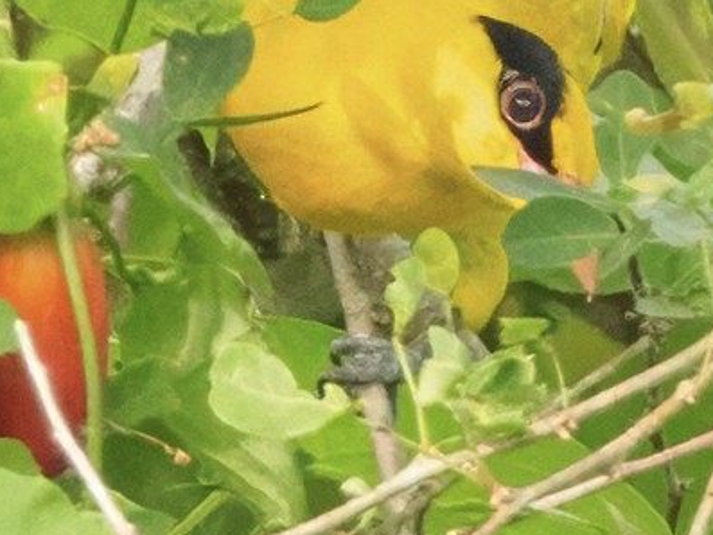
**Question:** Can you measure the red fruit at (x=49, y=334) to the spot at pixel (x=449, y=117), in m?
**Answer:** ~0.219 metres

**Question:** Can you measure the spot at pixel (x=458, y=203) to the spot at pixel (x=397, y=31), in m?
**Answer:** ~0.050 metres

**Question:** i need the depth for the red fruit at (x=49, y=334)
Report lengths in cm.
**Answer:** ~45.2 centimetres

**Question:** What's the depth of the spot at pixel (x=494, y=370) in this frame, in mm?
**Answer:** ~437 millimetres

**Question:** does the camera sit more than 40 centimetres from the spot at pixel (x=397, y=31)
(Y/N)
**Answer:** Y

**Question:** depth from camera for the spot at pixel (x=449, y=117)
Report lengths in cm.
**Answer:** ~65.4 centimetres

